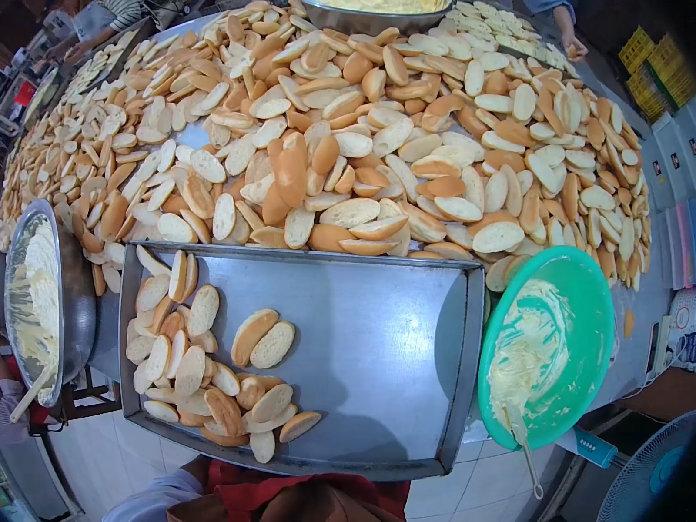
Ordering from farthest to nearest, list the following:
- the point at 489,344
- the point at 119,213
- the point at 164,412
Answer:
the point at 119,213 → the point at 164,412 → the point at 489,344

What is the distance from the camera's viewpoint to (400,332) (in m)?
0.40

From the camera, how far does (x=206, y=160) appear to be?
394 millimetres

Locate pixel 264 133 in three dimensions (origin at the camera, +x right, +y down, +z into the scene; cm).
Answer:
(-13.8, -21.7, 40.1)

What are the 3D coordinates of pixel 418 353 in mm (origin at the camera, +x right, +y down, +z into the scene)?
(114, 147, 400)

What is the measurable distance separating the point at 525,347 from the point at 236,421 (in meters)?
0.50

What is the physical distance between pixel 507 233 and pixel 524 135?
202 millimetres

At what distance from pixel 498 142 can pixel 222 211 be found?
49.4cm

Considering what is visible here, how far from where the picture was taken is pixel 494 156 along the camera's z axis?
39.9cm

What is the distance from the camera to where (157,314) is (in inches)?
13.97

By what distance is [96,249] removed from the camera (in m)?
0.37

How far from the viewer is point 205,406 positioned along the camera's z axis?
34.3cm

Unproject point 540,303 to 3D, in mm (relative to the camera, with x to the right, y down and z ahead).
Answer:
(362, 81, 402)

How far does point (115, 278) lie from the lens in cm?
39.5

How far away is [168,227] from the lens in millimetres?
382

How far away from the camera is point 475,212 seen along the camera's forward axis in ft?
1.26

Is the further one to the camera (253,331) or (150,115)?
(150,115)

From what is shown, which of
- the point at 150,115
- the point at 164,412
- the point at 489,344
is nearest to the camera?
the point at 489,344

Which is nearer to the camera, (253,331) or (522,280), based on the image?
(522,280)

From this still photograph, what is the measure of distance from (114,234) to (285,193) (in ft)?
1.29

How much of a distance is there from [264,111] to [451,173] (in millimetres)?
347

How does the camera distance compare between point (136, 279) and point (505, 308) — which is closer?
point (505, 308)

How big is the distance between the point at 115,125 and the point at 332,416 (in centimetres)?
77.7
